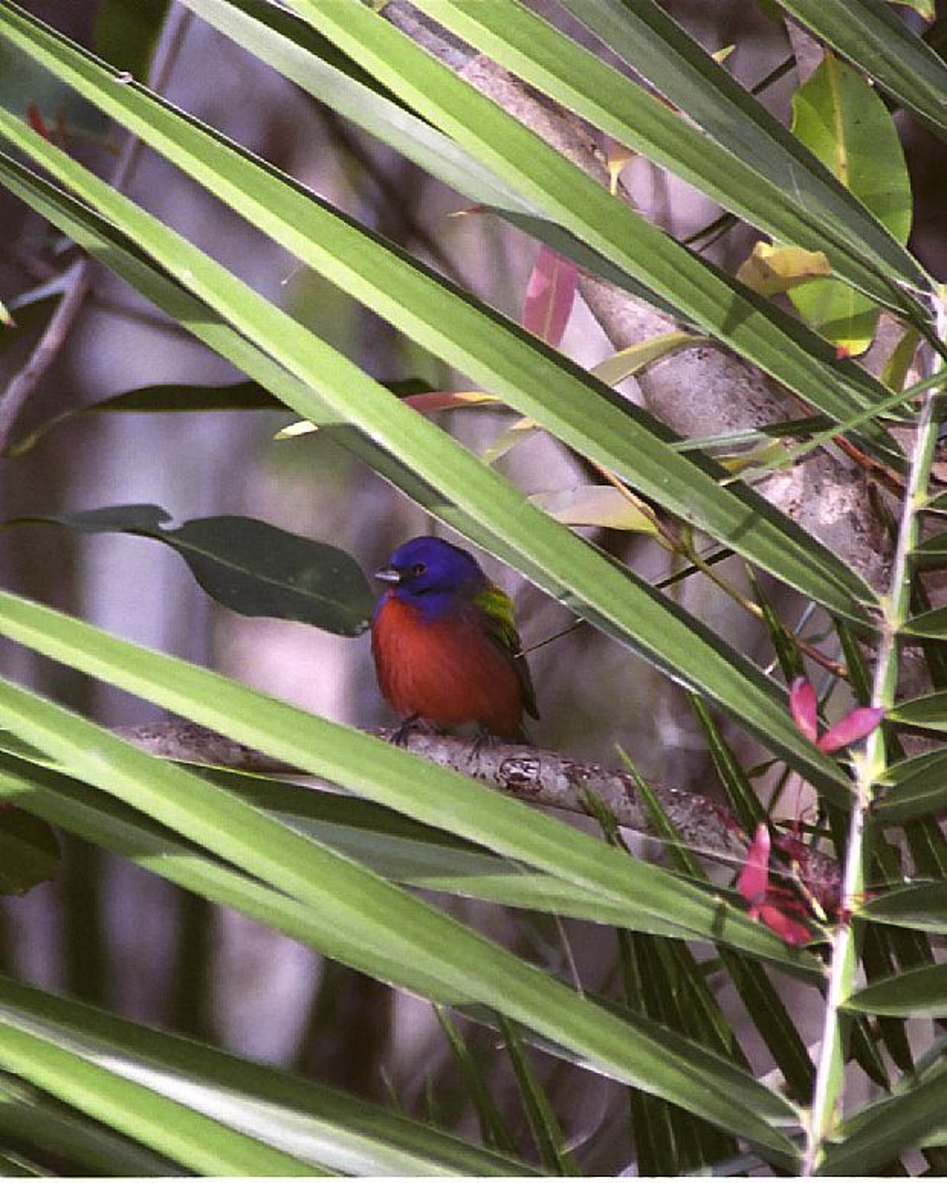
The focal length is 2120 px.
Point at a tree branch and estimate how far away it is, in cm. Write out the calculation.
Location: (507, 777)
Endpoints: (122, 728), (831, 863)
Apparent size = √((831 − 122)² + (863 − 728)²) = 722 px
Physical size ≈ 32.9 cm
Depth = focal length × physical size ÷ apparent size = 2120 × 32.9 ÷ 722 = 96.6 cm
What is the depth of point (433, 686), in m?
1.334
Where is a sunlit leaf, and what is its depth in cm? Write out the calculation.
Location: (860, 170)
Endpoints: (848, 66), (851, 353)
Apparent size = √((851 − 848)² + (353 − 66)²) = 287 px
Physical size ≈ 10.8 cm
Depth = focal length × physical size ÷ apparent size = 2120 × 10.8 ÷ 287 = 79.8 cm
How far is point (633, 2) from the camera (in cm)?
57.3
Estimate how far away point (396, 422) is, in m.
0.524
